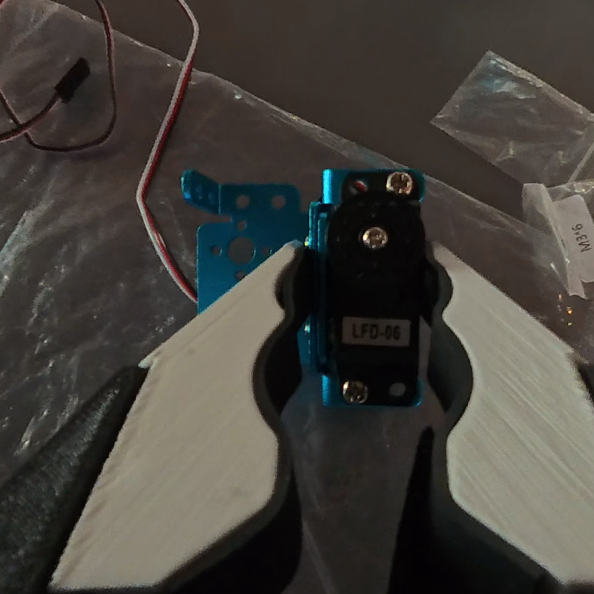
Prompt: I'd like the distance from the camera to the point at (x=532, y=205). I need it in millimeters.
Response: Approx. 178 mm

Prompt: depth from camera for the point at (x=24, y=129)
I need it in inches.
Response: Approx. 7.5 in

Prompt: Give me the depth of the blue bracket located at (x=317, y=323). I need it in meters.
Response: Approx. 0.139 m

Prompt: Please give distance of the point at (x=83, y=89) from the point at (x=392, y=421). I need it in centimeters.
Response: Approx. 14.9 cm

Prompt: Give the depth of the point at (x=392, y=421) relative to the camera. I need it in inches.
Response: Approx. 6.6 in

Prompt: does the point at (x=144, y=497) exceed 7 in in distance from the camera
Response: No

